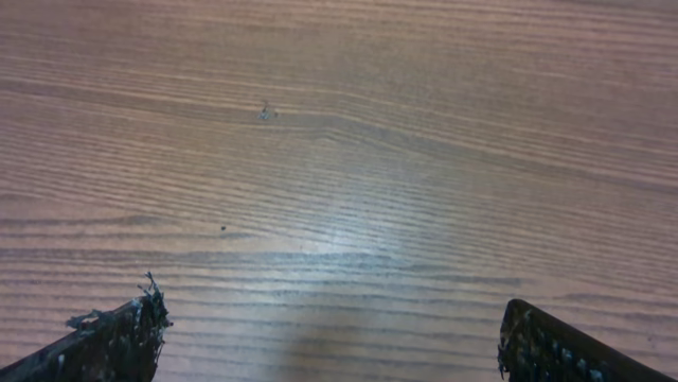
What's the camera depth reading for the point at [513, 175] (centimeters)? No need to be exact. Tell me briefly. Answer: The point at [513, 175] sits about 26 cm away.
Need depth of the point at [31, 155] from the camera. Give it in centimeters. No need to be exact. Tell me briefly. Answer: It's roughly 26 cm from the lens.
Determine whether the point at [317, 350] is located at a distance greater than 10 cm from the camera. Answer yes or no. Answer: yes
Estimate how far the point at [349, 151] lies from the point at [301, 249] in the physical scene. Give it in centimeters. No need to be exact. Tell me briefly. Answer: roughly 8 cm
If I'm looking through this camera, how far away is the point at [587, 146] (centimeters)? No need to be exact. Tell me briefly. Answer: The depth is 26 cm.
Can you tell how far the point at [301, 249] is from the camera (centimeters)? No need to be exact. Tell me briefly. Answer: Around 24 cm.
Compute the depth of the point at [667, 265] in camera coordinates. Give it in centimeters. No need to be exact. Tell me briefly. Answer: Somewhere near 24 cm.
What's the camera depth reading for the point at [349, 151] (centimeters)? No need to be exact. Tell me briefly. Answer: It's about 26 cm away.
